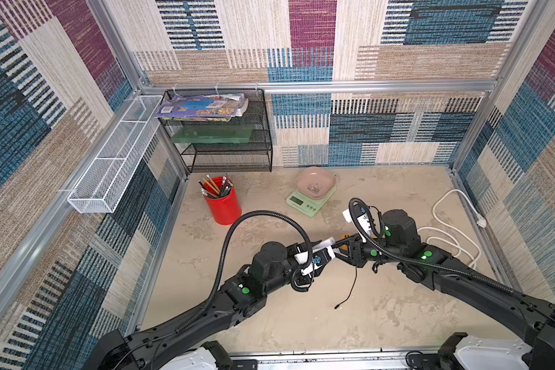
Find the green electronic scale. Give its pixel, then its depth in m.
(309, 207), 1.079 m
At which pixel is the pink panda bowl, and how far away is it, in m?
(315, 182), 1.124 m
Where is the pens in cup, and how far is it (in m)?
(214, 187), 0.997 m
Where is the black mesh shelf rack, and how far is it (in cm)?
(224, 129), 104.9 cm
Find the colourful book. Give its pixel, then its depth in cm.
(210, 108), 83.0 cm
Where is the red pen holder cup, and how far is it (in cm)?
(220, 194), 100.2 cm
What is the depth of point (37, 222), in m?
0.59
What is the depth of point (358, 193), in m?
1.15
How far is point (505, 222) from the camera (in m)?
0.97
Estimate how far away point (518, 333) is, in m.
0.46
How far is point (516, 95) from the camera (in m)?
0.90
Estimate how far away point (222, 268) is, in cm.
56.9
